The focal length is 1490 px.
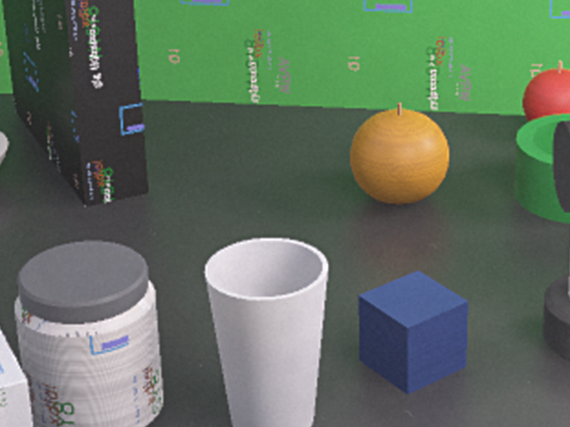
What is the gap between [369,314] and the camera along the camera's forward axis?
3.146ft

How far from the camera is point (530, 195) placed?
1.153 m

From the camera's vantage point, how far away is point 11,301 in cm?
106.9

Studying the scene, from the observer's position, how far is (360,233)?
1138mm

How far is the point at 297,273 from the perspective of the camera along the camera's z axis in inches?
35.98

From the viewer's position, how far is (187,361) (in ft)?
3.259

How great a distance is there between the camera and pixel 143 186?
3.949 feet

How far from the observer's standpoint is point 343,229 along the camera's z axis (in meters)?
1.144
